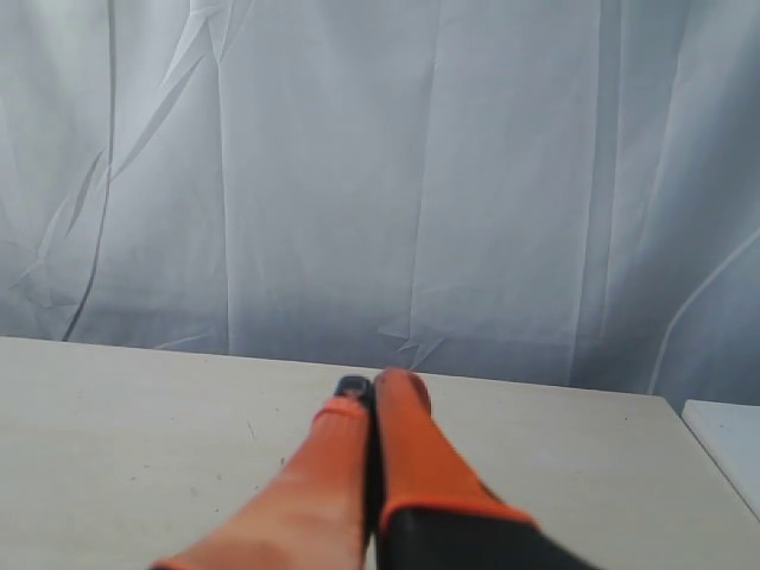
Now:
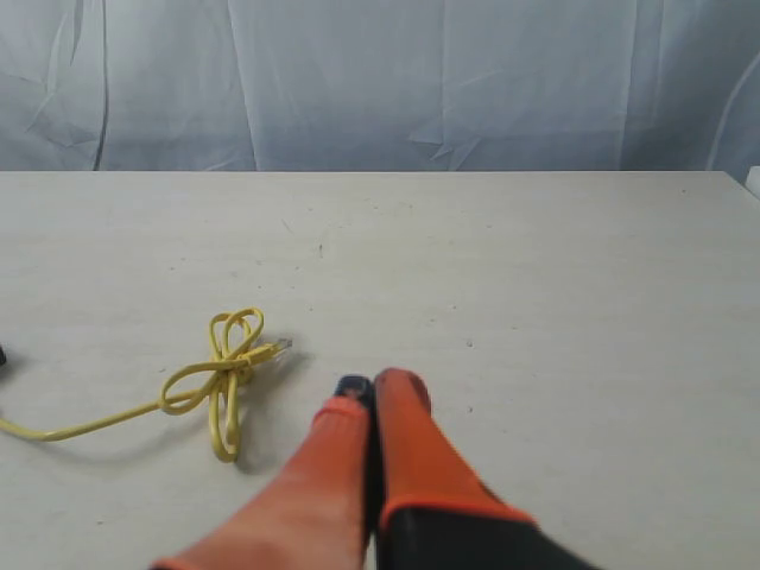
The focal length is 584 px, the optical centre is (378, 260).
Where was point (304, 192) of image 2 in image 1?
[273, 387]
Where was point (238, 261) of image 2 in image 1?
[199, 472]
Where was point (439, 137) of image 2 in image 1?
[406, 332]
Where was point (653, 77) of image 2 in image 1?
[601, 303]
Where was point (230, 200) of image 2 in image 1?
[200, 390]
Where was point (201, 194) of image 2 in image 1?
[172, 380]
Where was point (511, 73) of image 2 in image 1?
[474, 285]
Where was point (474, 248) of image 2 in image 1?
hidden
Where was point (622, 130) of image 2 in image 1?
[573, 344]
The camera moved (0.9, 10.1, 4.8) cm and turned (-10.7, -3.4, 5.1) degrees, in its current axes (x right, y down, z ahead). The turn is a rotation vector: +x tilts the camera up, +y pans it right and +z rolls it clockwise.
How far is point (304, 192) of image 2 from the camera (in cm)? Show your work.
Match in image 1: (273, 387)
Lens distortion: small
With the camera's turn undone = (273, 387) rotated by (10.7, 3.4, -5.1) degrees = (317, 282)
Disparity in y = 282 - 192 = 90 px
Pixels from centre = 282 - 260 = 22 px
Depth = (focal length * move down - pixels from centre * move ahead) / disparity = (584 * 10.1 - 22 * 4.8) / 90 = (5898.4 - 105.6) / 90 = 5792.8 / 90 = 64.4 cm
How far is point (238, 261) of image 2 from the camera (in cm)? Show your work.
Match in image 1: (199, 472)
Lens distortion: small
With the camera's turn undone = (199, 472) rotated by (10.7, 3.4, -5.1) degrees = (258, 365)
Disparity in y = 365 - 261 = 104 px
Pixels from centre = 365 - 260 = 105 px
Depth = (focal length * move down - pixels from centre * move ahead) / disparity = (584 * 10.1 - 105 * 4.8) / 104 = (5898.4 - 504) / 104 = 5394.4 / 104 = 51.9 cm
